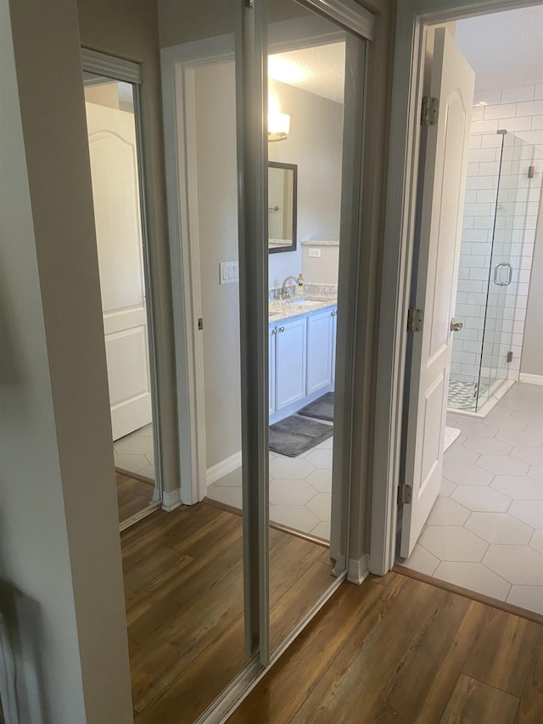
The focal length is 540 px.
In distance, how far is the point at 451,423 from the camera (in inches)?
157

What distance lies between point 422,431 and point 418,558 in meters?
0.57

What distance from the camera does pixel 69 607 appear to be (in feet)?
3.32

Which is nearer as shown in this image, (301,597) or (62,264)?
(62,264)

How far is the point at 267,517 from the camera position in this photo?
1715 mm

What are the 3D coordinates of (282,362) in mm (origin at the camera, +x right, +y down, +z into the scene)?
(52, 4, 2473)

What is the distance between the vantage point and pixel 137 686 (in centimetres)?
161

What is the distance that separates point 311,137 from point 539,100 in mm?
2904

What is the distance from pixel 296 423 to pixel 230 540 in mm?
671

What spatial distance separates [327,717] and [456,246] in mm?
1945

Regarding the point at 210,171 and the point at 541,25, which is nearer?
the point at 210,171

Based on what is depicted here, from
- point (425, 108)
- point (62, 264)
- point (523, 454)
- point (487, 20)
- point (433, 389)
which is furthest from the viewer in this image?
point (523, 454)

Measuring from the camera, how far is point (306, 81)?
2125mm

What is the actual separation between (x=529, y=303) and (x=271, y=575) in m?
3.64

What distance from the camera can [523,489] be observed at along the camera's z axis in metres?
3.00

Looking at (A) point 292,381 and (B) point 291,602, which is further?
(A) point 292,381

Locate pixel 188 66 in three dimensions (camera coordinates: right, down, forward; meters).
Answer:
(-0.23, -0.83, 1.54)

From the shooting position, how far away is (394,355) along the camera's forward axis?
2.04 meters

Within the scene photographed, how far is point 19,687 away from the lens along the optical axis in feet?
3.75

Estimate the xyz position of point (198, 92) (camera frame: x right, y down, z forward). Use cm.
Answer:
(-21, -79, 160)

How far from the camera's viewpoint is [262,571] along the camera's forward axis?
1754 mm

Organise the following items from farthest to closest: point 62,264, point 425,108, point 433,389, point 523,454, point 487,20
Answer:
point 523,454
point 487,20
point 433,389
point 425,108
point 62,264

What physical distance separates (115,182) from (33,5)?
650mm
